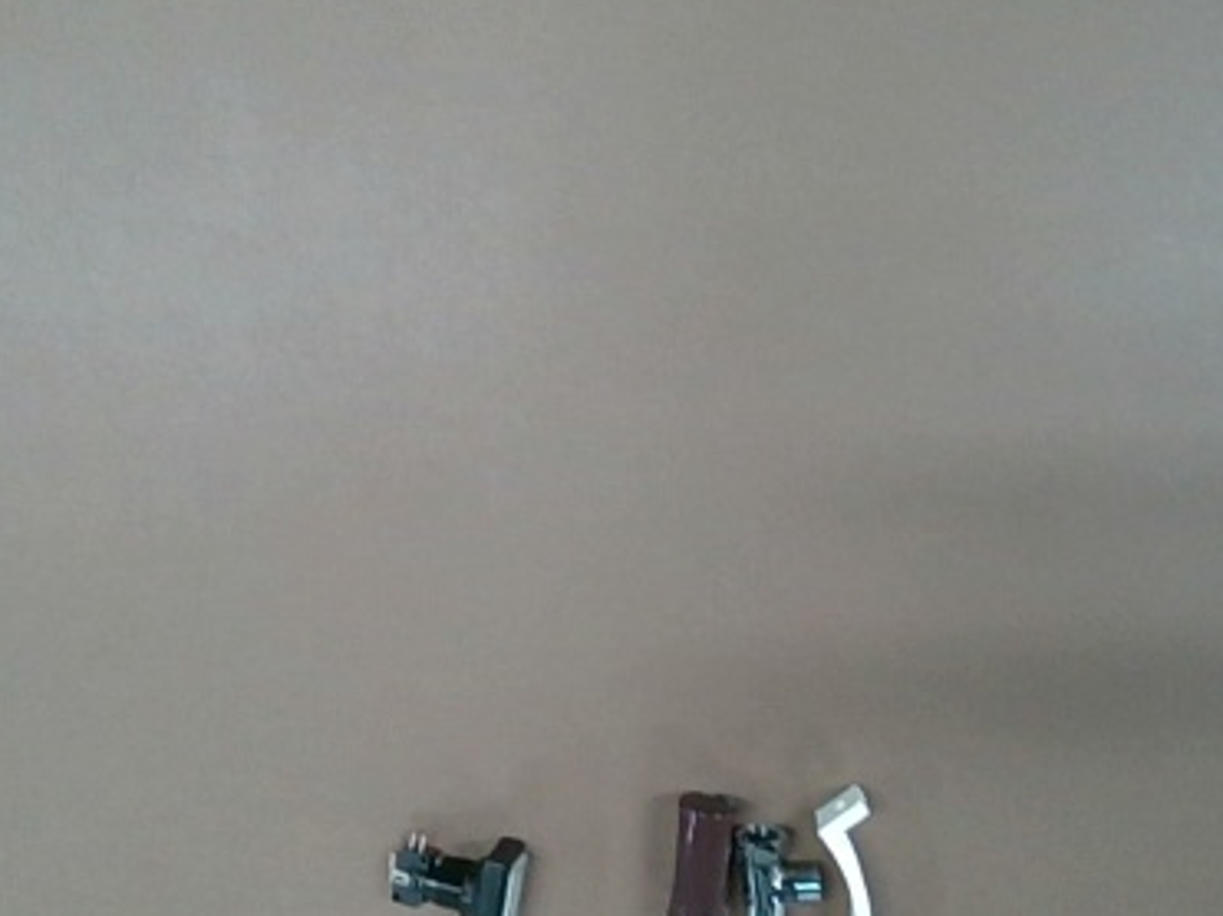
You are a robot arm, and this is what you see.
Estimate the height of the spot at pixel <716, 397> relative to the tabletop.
Around 0.000 m
